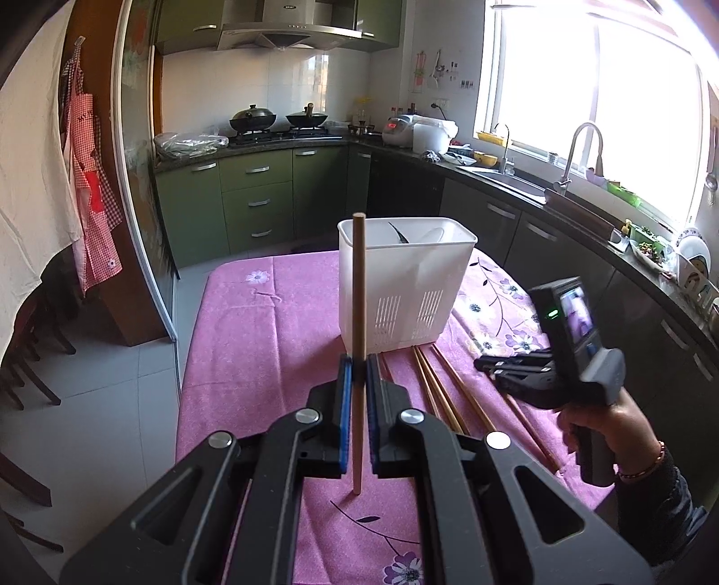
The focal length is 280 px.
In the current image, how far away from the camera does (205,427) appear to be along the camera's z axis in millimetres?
245

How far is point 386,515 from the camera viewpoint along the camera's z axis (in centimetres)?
19.3

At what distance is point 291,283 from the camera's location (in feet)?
1.515

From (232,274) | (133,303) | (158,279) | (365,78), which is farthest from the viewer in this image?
(365,78)

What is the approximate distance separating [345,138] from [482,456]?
2014 mm

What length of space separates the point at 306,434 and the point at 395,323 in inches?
10.03

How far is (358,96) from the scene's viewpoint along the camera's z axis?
200.4 centimetres

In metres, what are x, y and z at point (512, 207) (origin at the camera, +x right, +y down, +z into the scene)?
(0.574, -0.325, 0.872)

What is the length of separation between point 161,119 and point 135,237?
1.237m

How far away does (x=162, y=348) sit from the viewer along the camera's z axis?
1.165 m

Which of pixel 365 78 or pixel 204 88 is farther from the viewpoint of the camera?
pixel 365 78

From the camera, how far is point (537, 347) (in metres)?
0.370

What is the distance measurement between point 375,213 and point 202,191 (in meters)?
1.093

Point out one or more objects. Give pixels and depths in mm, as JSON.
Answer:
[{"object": "pink flowered tablecloth", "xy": [265, 324], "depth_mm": 380}, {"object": "sink", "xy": [516, 182], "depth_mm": 1159}, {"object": "light wooden chopstick", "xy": [358, 288], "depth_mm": 109}, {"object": "white slotted utensil holder", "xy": [405, 279], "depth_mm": 280}]

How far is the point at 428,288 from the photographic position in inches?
11.76

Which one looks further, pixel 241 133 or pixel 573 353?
pixel 241 133

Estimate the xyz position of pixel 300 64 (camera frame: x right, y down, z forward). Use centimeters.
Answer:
(-44.9, -183.2, 160.0)

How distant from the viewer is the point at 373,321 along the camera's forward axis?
0.309 m
